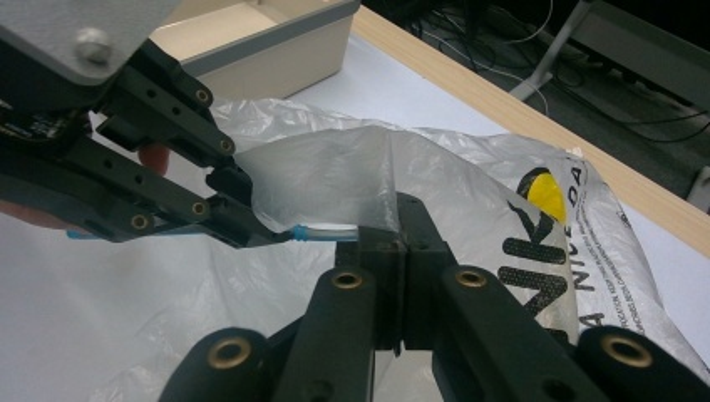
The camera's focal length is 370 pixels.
From where this photo was taken, how far away is point (660,62)?
A) 1306 millimeters
B) 800 millimeters
-> A
Which is closest to the camera between point (648,198) and point (514,72)?
A) point (648,198)
B) point (514,72)
-> A
Tell me the distance between the camera and point (87,371).
A) 395 millimeters
B) 117 millimeters
C) 215 millimeters
-> C
Roughly how much farther back than point (211,81) is point (499,25)?
A) 1555 millimeters
B) 852 millimeters
C) 467 millimeters
D) 2838 millimeters
-> A
Give the depth of point (24,300) relative to the camera.
A) 74 millimeters
B) 233 millimeters
C) 131 millimeters
-> B
Measure how far point (87,371) and point (211,81) are from each other.
A) 439 millimeters
B) 910 millimeters
C) 212 millimeters
D) 102 millimeters
-> C
